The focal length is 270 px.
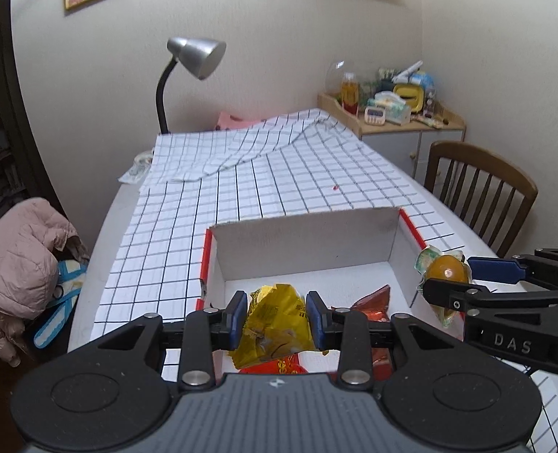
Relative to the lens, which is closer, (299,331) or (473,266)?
(299,331)

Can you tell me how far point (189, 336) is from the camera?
3.15 inches

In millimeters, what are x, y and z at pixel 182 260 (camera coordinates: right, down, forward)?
(-176, 61, 472)

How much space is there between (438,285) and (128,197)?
0.75m

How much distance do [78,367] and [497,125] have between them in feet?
4.30

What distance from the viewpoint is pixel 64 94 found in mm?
744

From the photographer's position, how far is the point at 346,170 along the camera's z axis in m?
0.70

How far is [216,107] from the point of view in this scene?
1.01 m

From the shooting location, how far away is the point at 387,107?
924 mm

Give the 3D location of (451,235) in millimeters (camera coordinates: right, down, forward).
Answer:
(351, 16, 474)

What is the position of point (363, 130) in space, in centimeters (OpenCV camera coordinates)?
(29.2, -33.3, 87.4)

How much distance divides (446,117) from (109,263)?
1402 mm

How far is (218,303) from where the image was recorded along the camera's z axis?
1.124 feet

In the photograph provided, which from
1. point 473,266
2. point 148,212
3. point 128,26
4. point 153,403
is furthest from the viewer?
point 128,26

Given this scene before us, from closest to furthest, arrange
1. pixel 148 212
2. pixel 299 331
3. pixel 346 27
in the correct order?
pixel 299 331, pixel 148 212, pixel 346 27

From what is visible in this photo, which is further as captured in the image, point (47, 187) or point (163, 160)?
point (47, 187)

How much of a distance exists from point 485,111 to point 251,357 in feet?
4.19

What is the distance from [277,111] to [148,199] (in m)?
0.68

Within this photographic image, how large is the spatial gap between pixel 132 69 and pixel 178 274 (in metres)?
0.86

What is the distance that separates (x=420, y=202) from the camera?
567mm

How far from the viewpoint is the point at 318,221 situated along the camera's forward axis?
37.7 cm

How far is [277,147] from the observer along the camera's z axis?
2.787 feet
